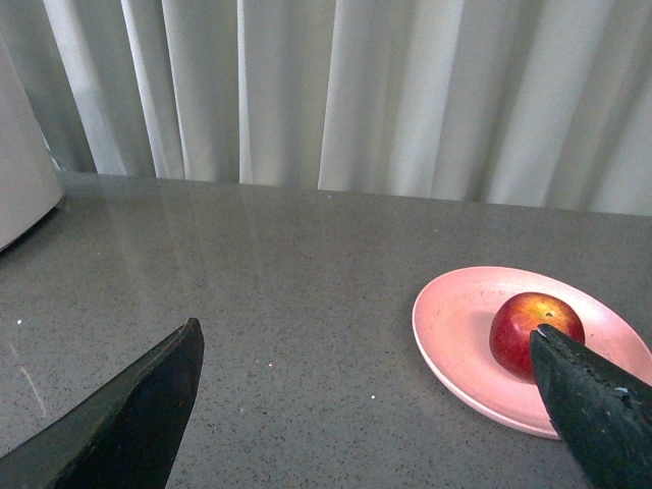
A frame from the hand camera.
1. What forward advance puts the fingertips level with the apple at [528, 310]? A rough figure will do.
214 mm.
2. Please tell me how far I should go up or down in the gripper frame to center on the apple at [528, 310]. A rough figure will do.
162 mm down.
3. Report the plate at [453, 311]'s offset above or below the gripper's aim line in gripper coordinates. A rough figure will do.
226 mm down.
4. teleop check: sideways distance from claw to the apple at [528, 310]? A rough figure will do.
177 mm right.
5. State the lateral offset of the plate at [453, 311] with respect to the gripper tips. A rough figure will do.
140 mm right.
